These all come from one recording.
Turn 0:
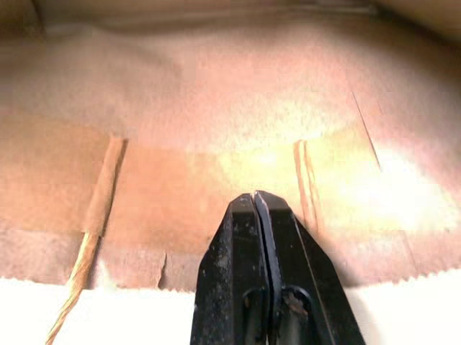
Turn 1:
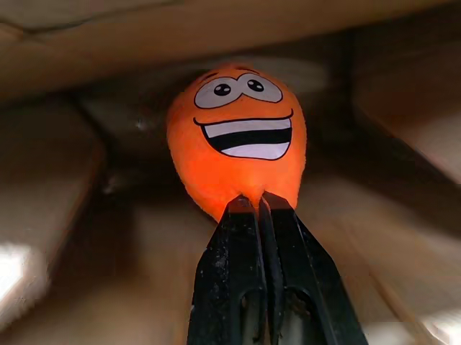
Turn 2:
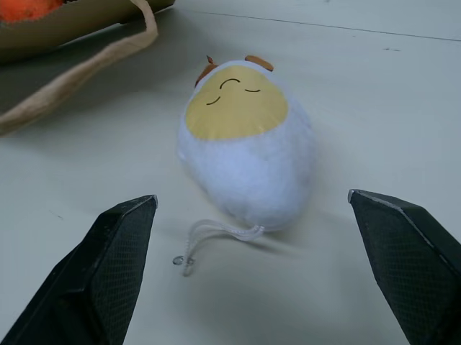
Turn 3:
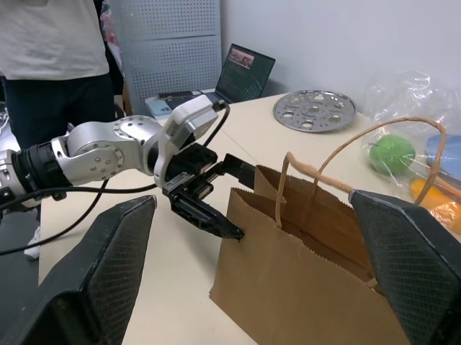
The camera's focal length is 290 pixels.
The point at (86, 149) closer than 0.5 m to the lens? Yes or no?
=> yes
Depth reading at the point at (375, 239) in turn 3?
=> about 0.088 m
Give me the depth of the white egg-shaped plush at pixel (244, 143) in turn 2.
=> about 0.115 m
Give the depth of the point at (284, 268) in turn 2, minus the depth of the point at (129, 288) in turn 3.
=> 0.043 m
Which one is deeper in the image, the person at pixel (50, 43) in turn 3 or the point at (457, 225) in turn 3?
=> the person at pixel (50, 43) in turn 3
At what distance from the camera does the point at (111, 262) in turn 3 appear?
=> about 0.067 m
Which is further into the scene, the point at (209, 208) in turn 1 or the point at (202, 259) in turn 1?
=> the point at (209, 208) in turn 1
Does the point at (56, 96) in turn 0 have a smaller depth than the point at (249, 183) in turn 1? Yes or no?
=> no
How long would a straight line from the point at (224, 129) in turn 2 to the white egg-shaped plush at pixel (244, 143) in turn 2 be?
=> about 0.012 m
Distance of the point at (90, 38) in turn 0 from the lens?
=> about 0.149 m
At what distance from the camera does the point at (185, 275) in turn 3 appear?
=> about 0.363 m
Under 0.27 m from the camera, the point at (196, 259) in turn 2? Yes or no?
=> yes
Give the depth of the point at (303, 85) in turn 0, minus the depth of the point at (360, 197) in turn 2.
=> 0.034 m
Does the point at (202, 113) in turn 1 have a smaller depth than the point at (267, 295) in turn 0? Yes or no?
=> no
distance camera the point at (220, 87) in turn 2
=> about 0.138 m
